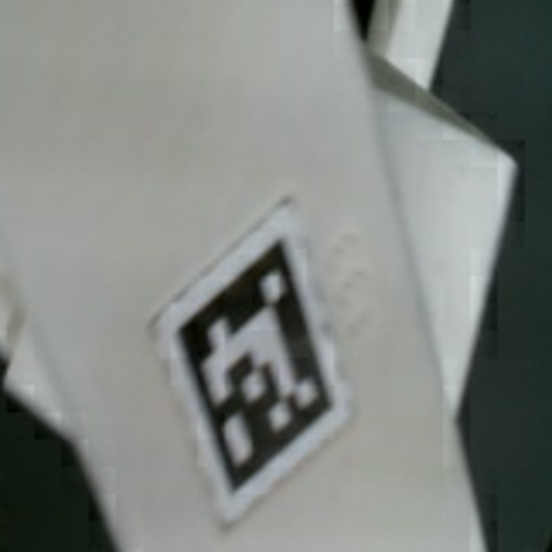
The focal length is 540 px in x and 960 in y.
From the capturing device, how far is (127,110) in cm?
8.2

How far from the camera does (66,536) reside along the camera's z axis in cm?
28.6

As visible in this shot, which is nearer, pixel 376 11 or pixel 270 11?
pixel 270 11

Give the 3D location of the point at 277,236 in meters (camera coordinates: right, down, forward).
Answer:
(0.000, -0.004, 0.089)

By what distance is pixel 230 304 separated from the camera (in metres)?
0.090

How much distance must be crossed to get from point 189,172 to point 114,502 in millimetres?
36

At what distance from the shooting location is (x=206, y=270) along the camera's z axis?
0.291ft

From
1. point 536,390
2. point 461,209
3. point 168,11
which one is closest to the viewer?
point 168,11

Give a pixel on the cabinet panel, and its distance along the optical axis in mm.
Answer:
(178, 243), 87 mm

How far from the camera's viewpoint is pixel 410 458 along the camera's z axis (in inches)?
3.94

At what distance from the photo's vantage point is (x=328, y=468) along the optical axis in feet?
0.323

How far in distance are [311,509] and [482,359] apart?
230mm

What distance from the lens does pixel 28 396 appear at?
0.124 metres

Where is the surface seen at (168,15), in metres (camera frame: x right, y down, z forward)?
(-0.016, -0.022, 0.079)

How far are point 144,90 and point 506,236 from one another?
254 mm

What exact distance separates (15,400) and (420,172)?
22.2 cm

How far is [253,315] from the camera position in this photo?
0.091 m

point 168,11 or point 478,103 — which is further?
point 478,103
